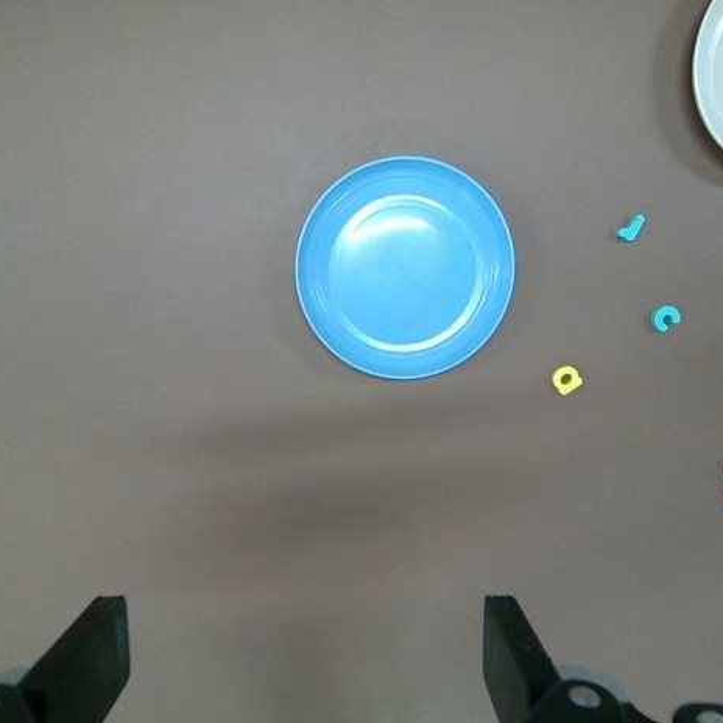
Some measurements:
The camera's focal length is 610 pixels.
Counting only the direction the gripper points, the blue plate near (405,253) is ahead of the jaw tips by 40.5 centimetres.
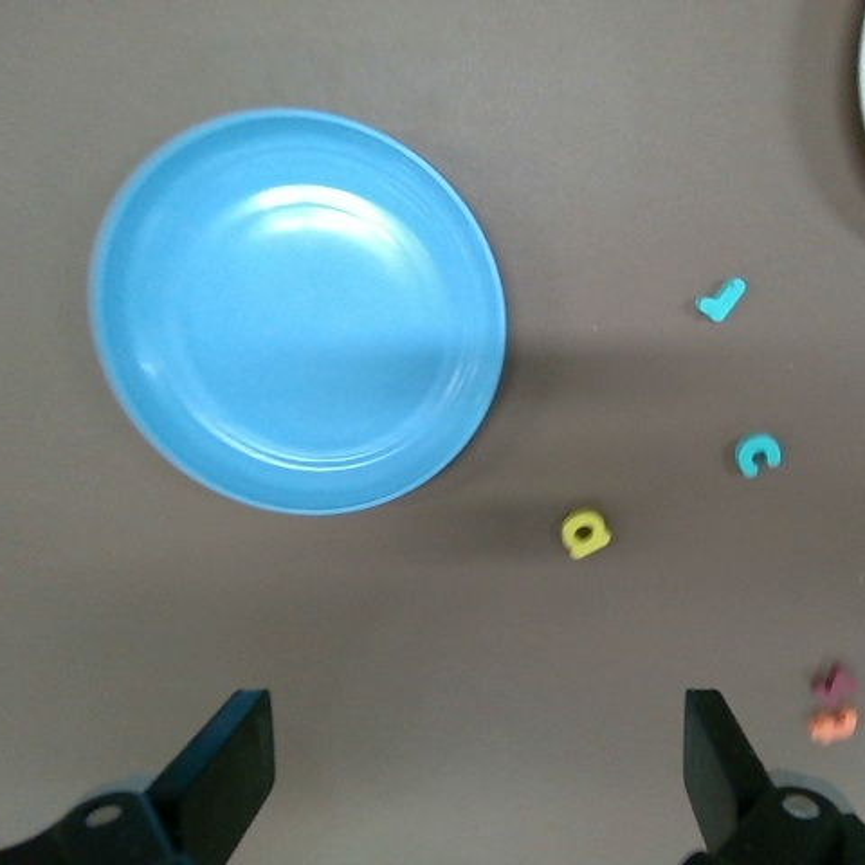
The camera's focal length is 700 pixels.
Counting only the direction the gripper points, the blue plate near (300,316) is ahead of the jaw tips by 20.2 centimetres.
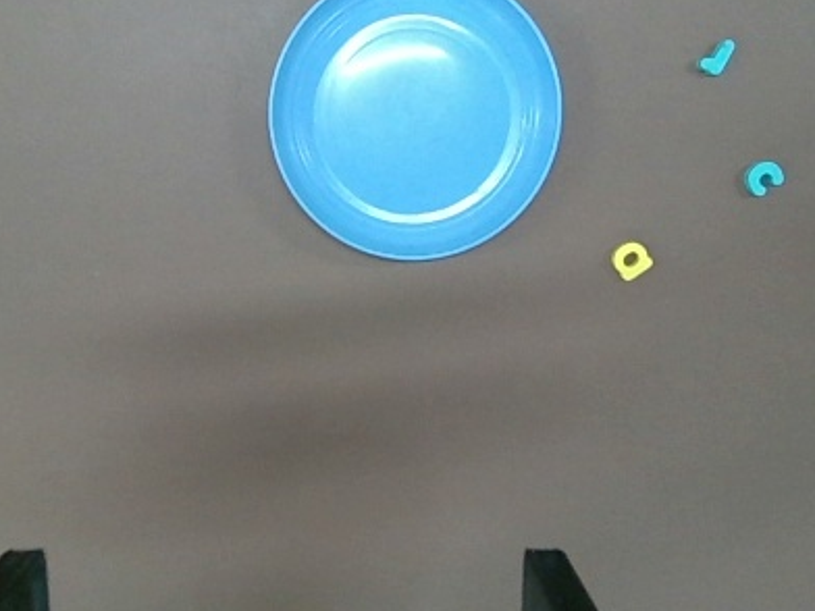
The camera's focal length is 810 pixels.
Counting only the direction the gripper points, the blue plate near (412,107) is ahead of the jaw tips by 40.5 centimetres.
